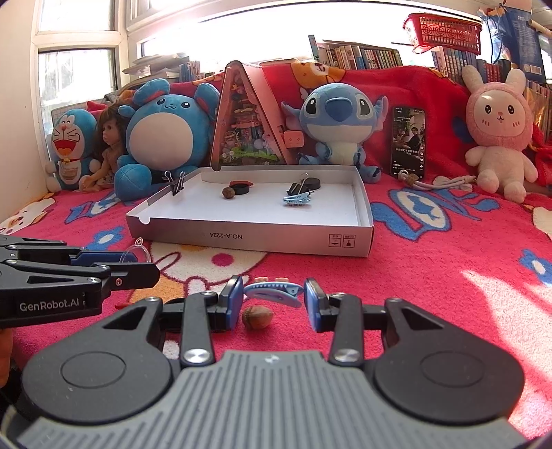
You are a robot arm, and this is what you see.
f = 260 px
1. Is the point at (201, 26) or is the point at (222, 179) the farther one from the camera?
The point at (201, 26).
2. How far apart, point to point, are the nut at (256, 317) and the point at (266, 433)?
14.9 centimeters.
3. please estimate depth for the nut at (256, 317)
17.8 centimeters.
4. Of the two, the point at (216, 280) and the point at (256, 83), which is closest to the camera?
The point at (216, 280).
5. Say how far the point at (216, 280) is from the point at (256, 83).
38.9 centimeters.
